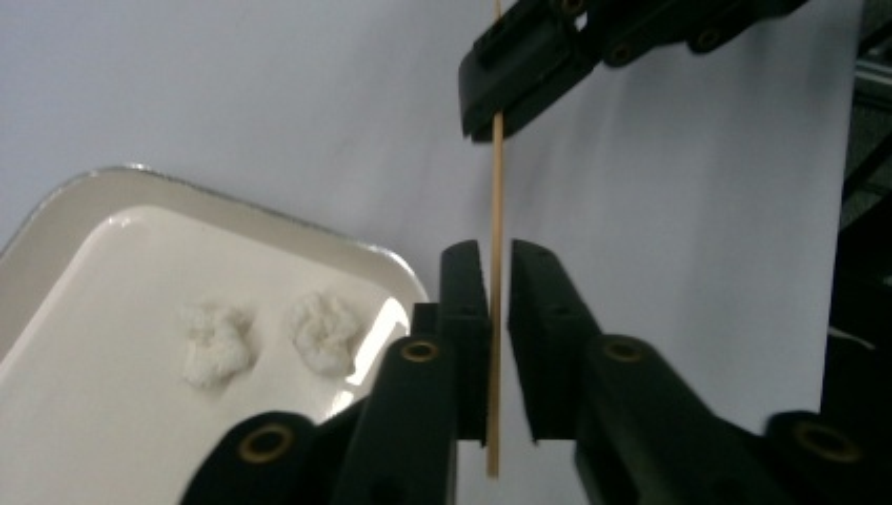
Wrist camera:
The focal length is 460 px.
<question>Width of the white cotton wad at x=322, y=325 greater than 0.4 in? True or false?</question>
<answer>True</answer>
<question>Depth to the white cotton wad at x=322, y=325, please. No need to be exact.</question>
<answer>6 in</answer>
